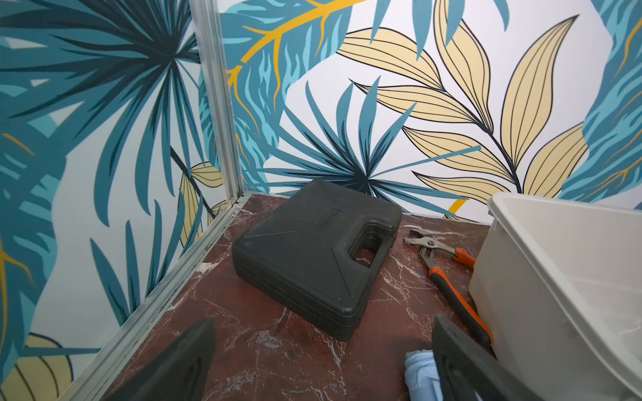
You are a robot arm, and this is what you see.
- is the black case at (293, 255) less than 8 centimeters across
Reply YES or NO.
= NO
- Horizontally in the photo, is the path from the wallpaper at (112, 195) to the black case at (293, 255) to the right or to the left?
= right
